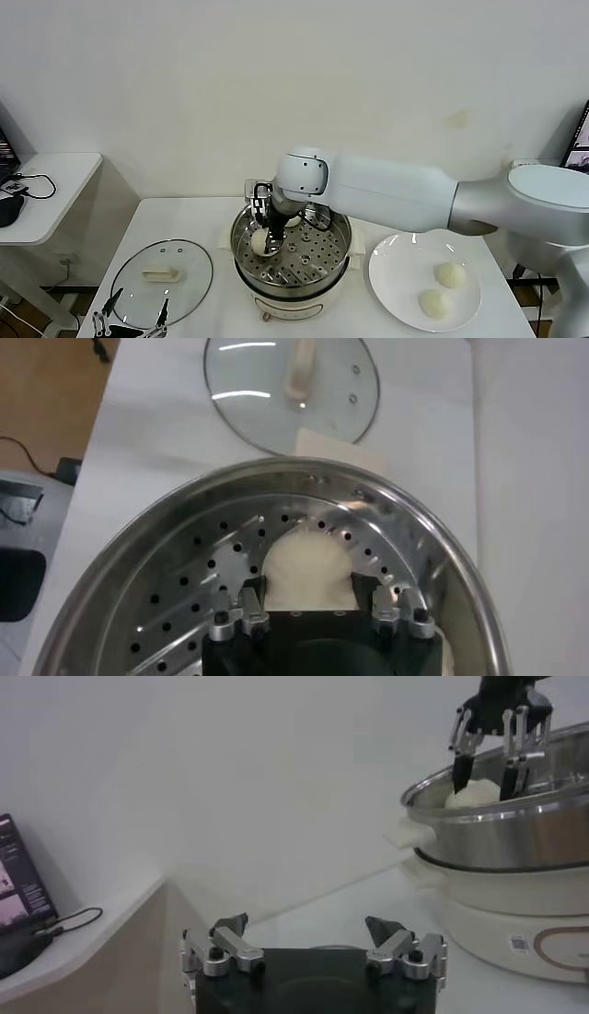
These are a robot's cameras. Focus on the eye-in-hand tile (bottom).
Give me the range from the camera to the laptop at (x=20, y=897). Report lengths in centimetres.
68 cm
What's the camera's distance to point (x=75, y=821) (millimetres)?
682 mm
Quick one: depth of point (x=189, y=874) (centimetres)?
73 cm
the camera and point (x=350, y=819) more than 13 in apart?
Yep
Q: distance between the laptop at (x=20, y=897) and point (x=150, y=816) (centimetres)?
34 cm
